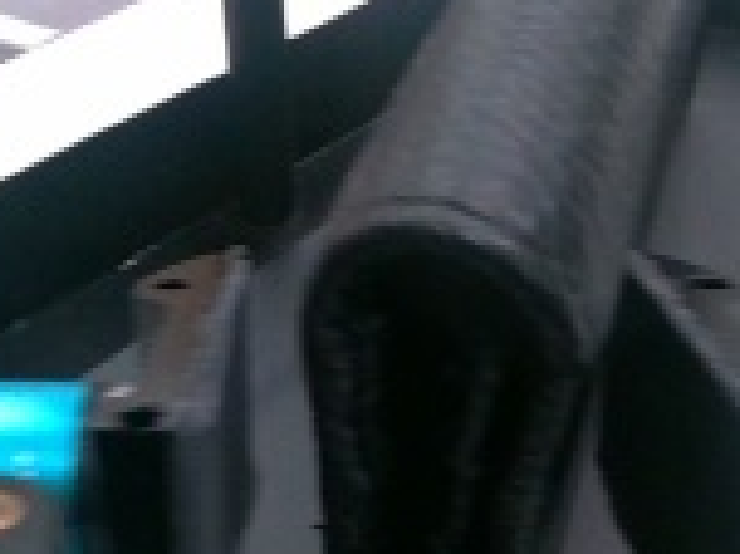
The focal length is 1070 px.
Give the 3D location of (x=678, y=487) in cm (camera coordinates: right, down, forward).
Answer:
(2.7, 1.8, 9.2)

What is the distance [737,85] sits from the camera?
0.871 feet

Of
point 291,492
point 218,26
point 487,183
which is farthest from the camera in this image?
point 218,26

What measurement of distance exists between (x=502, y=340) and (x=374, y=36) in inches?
6.88

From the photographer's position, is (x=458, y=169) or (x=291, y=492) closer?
(x=458, y=169)

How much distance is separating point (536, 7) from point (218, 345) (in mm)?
43

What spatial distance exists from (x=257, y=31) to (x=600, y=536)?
0.11 metres

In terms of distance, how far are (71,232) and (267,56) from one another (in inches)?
1.94

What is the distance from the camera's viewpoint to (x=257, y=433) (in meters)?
0.18

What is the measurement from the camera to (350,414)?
0.273 ft

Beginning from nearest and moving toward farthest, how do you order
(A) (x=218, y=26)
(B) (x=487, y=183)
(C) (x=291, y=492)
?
(B) (x=487, y=183) < (C) (x=291, y=492) < (A) (x=218, y=26)

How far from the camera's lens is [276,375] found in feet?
0.62

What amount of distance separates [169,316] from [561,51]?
42 mm

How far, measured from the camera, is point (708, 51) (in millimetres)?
278

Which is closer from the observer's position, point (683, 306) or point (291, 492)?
point (683, 306)

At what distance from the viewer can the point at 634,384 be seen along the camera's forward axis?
0.10 metres

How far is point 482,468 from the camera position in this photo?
8.4cm

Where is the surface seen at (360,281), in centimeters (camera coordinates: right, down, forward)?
(-0.1, 0.0, 7.9)

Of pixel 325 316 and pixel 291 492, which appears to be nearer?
pixel 325 316

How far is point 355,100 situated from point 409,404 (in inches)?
6.70

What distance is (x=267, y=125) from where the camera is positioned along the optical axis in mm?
210

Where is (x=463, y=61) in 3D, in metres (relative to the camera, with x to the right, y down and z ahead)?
(0.008, -0.019, 0.094)

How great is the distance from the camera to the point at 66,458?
0.08 meters
